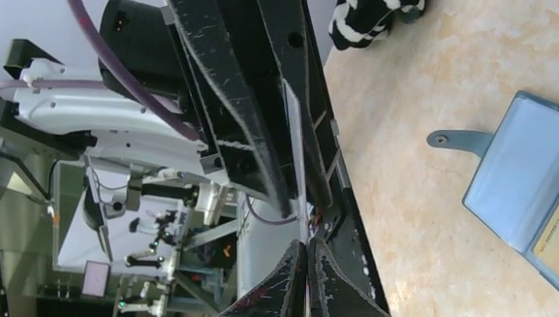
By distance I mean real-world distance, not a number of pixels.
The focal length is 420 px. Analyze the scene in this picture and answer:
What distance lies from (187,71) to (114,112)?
22.9cm

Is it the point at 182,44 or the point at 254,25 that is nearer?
the point at 254,25

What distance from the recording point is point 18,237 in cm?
396.6

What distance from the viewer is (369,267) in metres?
0.488

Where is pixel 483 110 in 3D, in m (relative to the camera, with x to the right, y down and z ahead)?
(0.180, -0.042, 0.356)

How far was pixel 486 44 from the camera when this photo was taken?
1.222 feet

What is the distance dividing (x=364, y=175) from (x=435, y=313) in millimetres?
231

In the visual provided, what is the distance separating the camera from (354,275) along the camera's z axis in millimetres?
520

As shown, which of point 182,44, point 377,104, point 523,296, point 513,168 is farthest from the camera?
point 377,104

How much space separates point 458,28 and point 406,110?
106 mm

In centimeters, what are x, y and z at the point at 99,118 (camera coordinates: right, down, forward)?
(-18.0, -3.9, 44.4)

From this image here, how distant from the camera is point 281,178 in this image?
0.528ft

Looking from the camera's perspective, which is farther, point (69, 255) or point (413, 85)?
point (69, 255)

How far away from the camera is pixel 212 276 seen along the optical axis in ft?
13.473

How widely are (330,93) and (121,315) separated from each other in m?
3.759

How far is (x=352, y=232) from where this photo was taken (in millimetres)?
552

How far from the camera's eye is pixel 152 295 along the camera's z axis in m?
3.523

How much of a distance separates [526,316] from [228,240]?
136.39 inches

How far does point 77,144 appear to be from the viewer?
1.695 feet

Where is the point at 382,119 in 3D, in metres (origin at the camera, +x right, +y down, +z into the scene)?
(0.135, -0.050, 0.542)

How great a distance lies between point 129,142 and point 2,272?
436.4 cm

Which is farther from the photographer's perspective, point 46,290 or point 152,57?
point 46,290

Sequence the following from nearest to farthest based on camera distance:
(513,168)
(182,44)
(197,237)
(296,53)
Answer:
(296,53) < (182,44) < (513,168) < (197,237)
